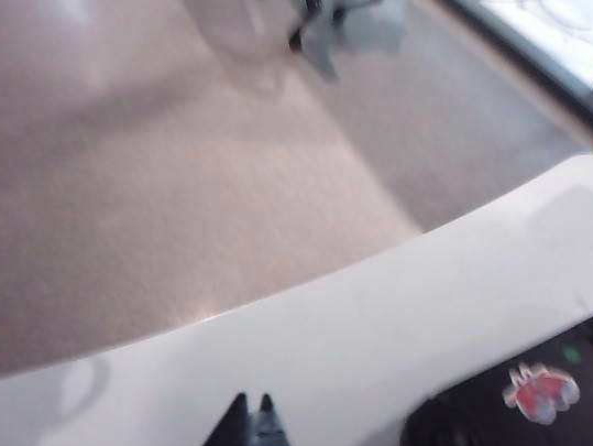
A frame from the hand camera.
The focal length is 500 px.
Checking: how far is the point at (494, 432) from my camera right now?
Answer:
313 mm
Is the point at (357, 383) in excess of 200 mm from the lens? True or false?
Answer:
true
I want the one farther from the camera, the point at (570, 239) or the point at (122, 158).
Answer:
the point at (122, 158)
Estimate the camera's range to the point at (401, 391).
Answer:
355 mm
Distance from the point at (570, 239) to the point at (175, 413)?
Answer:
352 mm
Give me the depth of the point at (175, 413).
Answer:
341 mm
